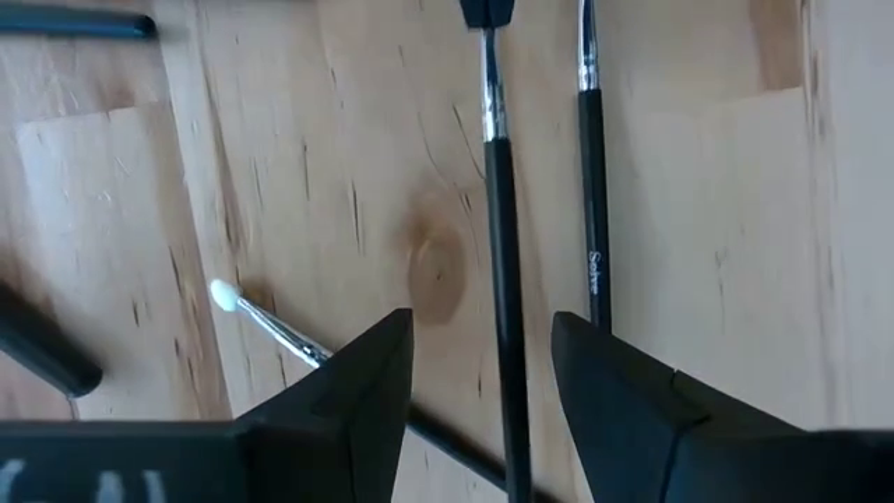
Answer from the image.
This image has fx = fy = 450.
1. For someone standing across from the camera and looking straight back at it, is the black-handled brush near (588,49) to the left or right of the silver ferrule near (289,337)?
A: right
B: left
B
2. If pixels are streamed from the bottom row upward, does the black-handled brush near (588,49) arrive before the silver ferrule near (289,337)?
A: no
B: yes
A
3. To have a horizontal scan of the image reach the silver ferrule near (289,337) before the black-handled brush near (588,49), should it begin at the right or left edge?
A: right
B: left
B
